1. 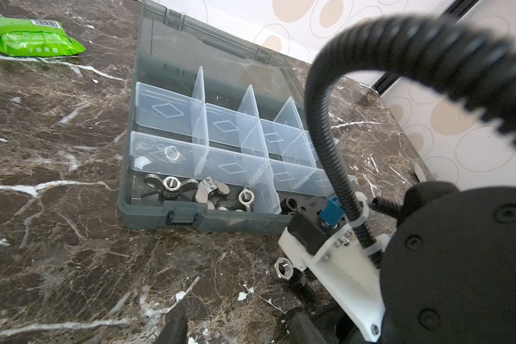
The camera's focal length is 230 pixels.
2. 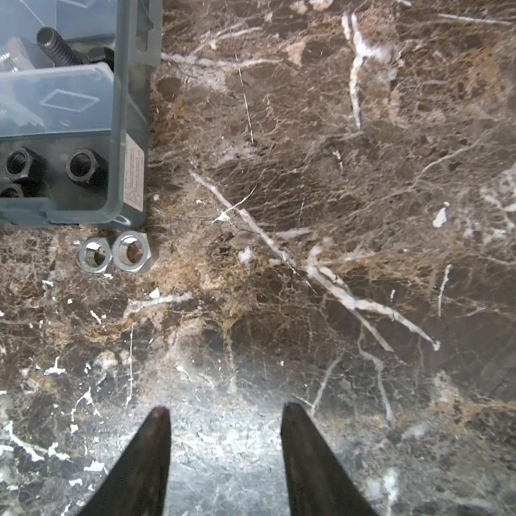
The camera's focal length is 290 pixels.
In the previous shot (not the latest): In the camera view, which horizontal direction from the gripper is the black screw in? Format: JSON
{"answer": "right"}
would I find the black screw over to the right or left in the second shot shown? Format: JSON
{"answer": "left"}
